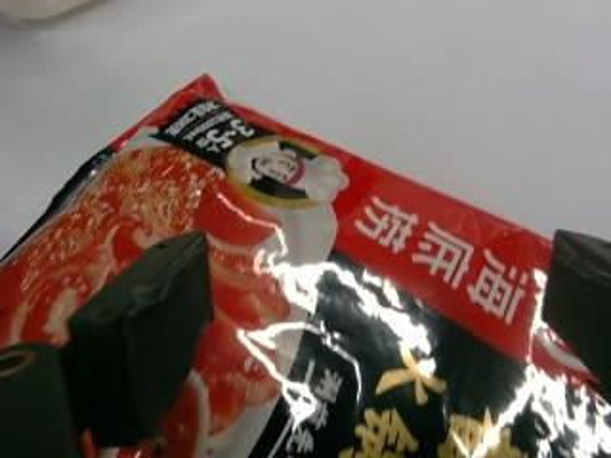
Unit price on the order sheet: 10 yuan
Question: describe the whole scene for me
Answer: A shiny red and black food packet with Chinese writing and a food picture lies on a plain white surface. Dark gripper fingers come in from the left and right edges, and the glossy wrapper is catching bright glare. A bit of a pale object shows at the top left corner.

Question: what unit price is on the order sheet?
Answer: The unit price on the order sheet is 10 yuan.

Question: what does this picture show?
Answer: A glossy food packet with Chinese text lying on a white surface between dark gripper fingers.

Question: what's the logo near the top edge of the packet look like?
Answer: It's an oval badge with a cartoon face wearing a white chef's hat.

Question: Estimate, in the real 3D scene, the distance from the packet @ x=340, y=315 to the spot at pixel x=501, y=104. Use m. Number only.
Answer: 0.154

